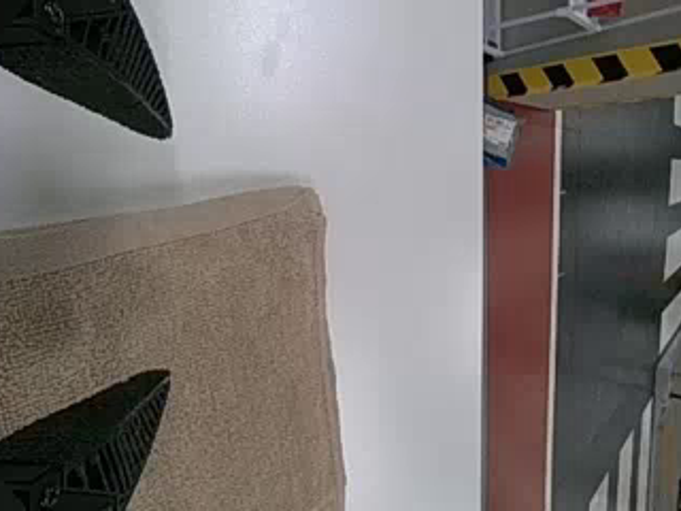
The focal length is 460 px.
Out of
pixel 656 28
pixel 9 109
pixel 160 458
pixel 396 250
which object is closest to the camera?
pixel 9 109

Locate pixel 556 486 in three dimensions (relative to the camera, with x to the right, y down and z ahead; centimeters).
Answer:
(153.8, 164.3, 321.4)

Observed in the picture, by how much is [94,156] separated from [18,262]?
53mm

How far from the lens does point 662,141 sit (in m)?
4.92

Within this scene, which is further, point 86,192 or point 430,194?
point 430,194

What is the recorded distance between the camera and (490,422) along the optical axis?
236.9cm

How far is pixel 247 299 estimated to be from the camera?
248 mm

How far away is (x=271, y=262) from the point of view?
25.9 cm

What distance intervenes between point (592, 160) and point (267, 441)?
3.60 m

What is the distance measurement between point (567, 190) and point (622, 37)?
142.4 cm

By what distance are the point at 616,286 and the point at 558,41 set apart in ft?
9.48

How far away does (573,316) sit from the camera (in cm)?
318.9

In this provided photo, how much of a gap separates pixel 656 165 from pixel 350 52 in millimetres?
5662

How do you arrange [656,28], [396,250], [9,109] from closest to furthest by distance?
[9,109] → [396,250] → [656,28]

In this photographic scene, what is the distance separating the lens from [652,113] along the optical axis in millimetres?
4462

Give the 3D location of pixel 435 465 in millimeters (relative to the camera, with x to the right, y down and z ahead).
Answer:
(87, 192, 418)

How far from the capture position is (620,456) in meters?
4.50

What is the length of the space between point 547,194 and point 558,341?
100.2 cm

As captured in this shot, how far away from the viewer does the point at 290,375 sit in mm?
274

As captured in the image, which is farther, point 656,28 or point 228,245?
point 656,28

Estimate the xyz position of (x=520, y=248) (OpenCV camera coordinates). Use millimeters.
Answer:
(970, -41, 2452)

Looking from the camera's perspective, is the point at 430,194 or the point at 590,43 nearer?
the point at 430,194

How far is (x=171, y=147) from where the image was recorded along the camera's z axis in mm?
222
